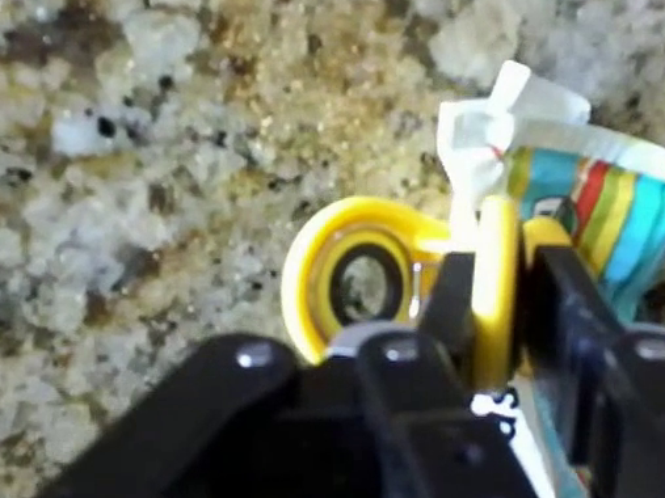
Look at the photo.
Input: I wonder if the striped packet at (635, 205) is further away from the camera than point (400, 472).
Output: Yes
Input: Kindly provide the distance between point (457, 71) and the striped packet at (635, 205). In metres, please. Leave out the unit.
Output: 0.044
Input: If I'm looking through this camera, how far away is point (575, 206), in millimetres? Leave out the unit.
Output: 190
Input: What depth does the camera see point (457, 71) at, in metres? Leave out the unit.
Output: 0.190
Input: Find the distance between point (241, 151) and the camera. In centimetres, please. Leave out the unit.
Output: 18.3
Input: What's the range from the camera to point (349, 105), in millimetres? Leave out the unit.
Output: 186
